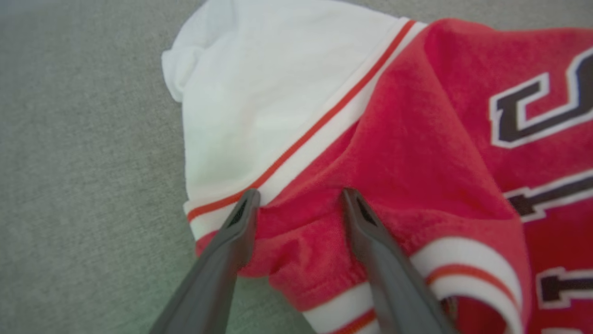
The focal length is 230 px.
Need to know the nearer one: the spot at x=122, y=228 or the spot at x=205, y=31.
the spot at x=122, y=228
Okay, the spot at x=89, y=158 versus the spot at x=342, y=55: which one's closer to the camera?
the spot at x=89, y=158
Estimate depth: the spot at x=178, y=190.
about 9 cm
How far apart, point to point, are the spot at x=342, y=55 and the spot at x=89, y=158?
about 13 cm
